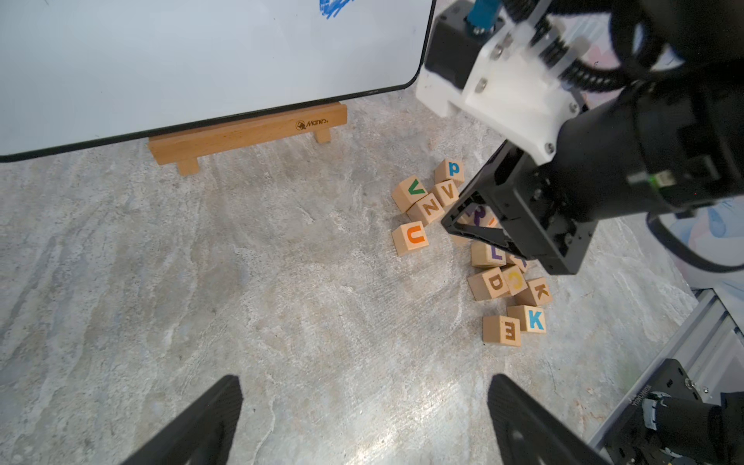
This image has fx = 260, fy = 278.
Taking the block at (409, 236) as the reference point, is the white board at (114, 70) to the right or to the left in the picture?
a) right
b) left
b)

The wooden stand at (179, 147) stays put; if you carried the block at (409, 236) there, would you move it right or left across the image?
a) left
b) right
a)

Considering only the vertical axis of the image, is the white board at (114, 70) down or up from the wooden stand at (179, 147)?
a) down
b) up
b)

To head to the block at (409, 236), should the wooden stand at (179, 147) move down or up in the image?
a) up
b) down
b)

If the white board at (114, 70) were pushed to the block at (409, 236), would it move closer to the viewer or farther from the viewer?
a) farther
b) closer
a)

